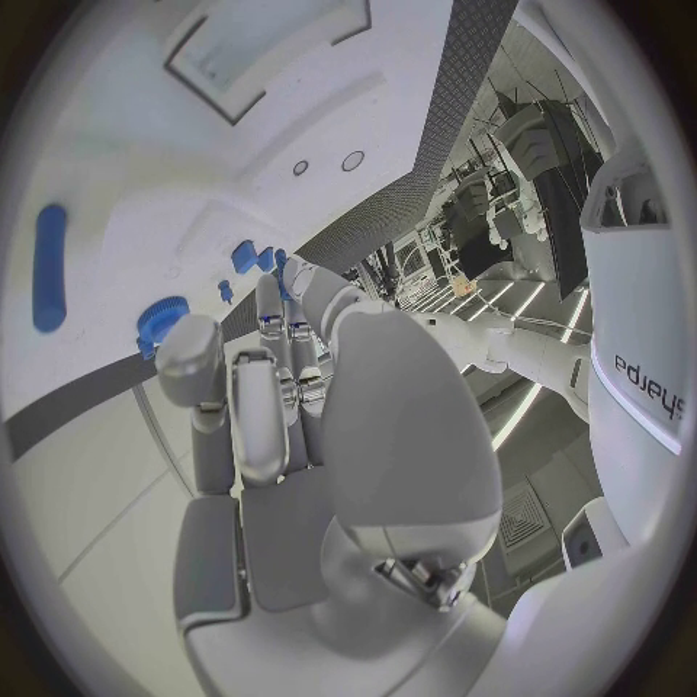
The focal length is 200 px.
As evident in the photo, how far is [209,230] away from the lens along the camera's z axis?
0.121 metres

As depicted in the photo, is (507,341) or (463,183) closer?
(507,341)

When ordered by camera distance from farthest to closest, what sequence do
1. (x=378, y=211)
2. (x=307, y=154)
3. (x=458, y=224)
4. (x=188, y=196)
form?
(x=458, y=224) → (x=378, y=211) → (x=307, y=154) → (x=188, y=196)

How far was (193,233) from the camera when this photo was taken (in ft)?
0.365

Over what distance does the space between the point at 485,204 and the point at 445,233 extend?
1.111 meters

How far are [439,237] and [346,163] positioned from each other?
118.79 inches

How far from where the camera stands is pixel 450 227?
88.83 inches

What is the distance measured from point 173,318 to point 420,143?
1.006 ft

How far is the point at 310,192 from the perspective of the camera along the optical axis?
156 millimetres

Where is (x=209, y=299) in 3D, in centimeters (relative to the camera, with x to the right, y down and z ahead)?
(-16.9, -5.0, 21.6)

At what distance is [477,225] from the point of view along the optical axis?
2.117m

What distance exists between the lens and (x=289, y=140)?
0.093 m

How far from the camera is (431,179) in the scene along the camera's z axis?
0.267m

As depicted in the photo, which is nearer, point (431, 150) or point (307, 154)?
point (307, 154)

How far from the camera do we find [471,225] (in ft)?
6.962

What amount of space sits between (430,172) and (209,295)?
0.346 metres

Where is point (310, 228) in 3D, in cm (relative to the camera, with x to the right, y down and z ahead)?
(-3.9, -11.8, 22.3)

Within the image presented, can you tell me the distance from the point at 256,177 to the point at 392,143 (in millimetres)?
127

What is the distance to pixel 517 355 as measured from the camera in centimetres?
34.1

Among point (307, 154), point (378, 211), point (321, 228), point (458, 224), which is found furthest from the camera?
point (458, 224)

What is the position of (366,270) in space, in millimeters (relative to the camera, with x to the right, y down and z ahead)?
(99, -244, 747)

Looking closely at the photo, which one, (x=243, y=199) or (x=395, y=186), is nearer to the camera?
(x=243, y=199)

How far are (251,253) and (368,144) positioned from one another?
12.9 centimetres
